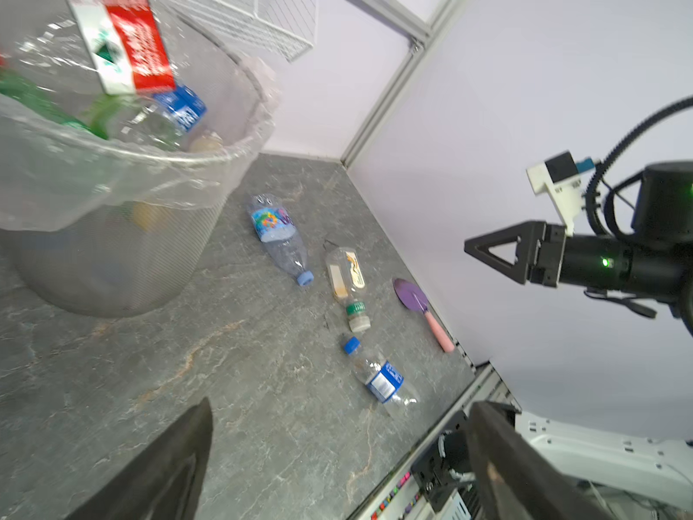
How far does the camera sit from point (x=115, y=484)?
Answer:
0.061 meters
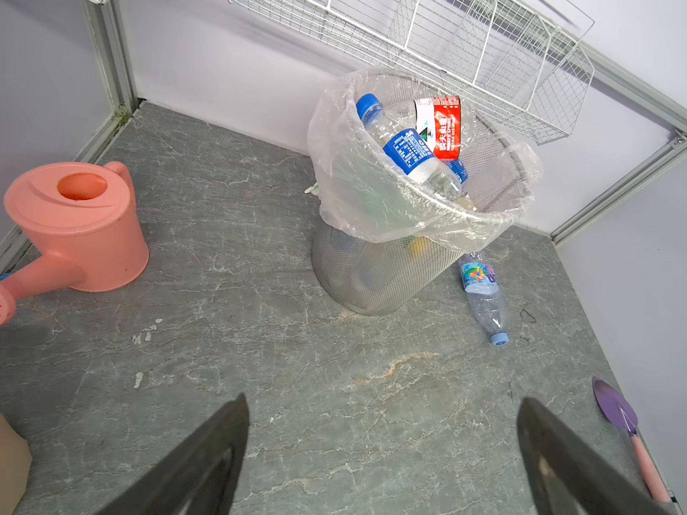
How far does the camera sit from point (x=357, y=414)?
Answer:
0.417 meters
